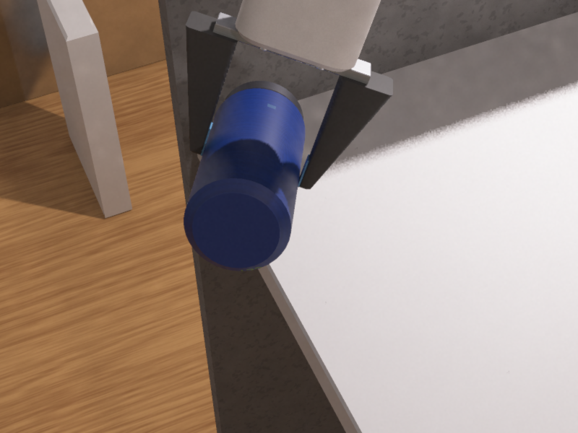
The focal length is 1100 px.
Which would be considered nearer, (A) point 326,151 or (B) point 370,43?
(A) point 326,151

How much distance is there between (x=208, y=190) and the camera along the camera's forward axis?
614mm

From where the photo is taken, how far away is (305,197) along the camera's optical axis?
2.733 feet

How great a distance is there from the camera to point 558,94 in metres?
0.902

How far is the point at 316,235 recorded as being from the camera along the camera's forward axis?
2.651 ft

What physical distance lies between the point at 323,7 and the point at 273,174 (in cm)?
9.8

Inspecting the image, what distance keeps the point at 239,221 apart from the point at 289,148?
0.073 metres

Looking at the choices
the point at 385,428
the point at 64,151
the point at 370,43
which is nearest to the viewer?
the point at 385,428

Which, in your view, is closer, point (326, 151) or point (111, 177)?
point (326, 151)

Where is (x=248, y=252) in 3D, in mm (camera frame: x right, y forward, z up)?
(-23, 628, -21)

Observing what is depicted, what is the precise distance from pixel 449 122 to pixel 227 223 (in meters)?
0.320

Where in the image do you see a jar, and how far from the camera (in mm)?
(248, 179), 612 mm

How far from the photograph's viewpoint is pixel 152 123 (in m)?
1.800

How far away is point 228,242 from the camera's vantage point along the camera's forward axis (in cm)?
62.6

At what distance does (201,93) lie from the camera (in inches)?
25.64

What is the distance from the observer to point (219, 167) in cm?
62.6

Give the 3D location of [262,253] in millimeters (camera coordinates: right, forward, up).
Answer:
(-15, 628, -21)

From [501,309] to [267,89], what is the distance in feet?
0.729
